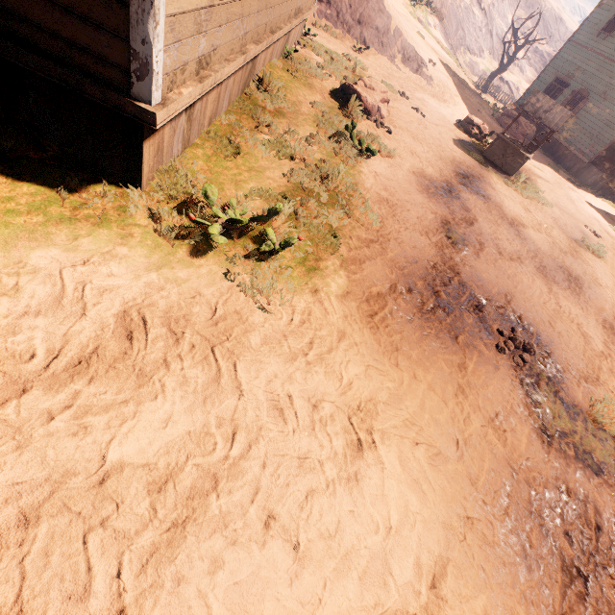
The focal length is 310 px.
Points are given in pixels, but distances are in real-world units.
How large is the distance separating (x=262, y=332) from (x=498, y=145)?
1318 centimetres

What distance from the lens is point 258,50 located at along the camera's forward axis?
517 cm

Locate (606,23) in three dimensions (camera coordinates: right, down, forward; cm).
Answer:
(1792, -1700, 1841)

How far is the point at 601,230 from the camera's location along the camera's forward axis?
12195mm

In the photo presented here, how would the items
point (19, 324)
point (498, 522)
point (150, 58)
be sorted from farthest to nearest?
point (498, 522)
point (150, 58)
point (19, 324)

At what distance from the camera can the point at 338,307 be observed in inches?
145

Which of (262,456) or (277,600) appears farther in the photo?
(262,456)

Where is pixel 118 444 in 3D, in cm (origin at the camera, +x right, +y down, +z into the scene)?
(-124, 90, 202)

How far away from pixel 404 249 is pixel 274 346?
3219mm

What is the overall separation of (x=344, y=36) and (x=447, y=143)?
28.5ft

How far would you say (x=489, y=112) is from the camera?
1991 cm

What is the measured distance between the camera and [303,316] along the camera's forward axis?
338 centimetres

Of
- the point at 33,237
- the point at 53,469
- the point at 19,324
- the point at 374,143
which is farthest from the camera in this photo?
the point at 374,143

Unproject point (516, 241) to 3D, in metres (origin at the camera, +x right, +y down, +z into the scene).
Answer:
(5.22, -1.64, 7.68)

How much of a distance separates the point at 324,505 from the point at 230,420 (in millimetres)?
960

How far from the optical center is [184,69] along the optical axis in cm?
310

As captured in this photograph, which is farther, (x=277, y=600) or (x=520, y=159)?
(x=520, y=159)

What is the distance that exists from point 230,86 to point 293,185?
212 centimetres

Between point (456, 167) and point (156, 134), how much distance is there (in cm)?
921

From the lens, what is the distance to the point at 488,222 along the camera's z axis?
7695 millimetres

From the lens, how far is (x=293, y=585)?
77.9 inches

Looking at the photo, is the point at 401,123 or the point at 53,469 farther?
the point at 401,123

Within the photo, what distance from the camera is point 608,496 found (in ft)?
11.9
